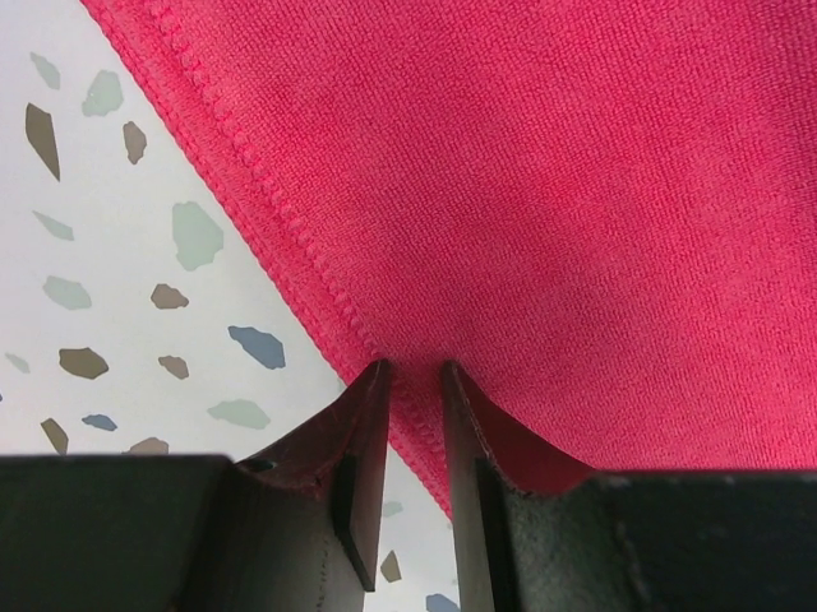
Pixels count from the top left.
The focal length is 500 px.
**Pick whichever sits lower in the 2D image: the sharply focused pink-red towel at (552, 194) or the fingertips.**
the fingertips

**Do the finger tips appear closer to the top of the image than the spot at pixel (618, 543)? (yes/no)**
yes

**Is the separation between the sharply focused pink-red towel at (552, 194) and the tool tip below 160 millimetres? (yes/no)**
yes

